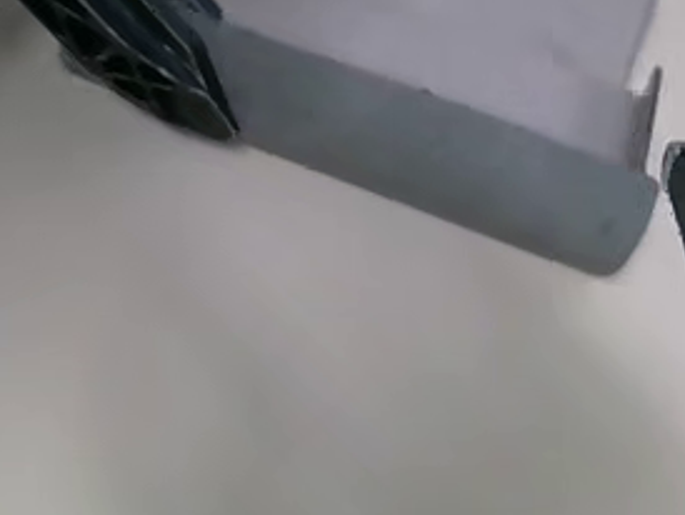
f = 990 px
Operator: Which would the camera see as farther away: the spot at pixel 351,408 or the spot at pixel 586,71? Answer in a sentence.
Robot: It's the spot at pixel 586,71.
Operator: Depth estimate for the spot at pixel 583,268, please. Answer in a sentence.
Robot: That's 25.7 centimetres.
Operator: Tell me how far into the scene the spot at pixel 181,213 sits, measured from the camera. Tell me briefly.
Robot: Maybe 23.8 centimetres.
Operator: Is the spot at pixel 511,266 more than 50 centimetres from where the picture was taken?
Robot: nope
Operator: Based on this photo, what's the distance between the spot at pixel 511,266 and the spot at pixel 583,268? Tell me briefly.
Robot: Roughly 1.8 centimetres.
